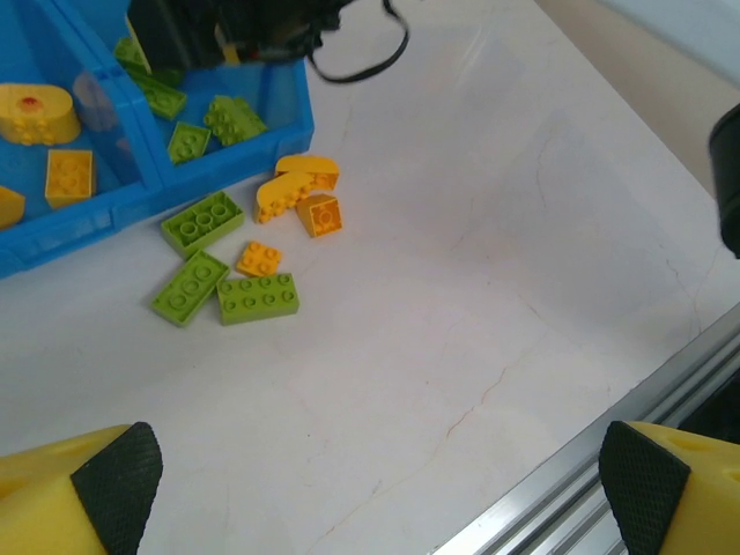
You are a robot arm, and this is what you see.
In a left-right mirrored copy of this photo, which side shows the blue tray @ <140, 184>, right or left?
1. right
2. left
1
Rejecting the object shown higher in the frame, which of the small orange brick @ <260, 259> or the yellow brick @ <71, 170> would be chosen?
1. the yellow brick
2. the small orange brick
2
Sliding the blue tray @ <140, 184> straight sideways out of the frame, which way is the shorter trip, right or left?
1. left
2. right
1
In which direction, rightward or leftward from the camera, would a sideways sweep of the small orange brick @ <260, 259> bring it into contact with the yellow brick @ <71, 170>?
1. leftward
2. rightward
1
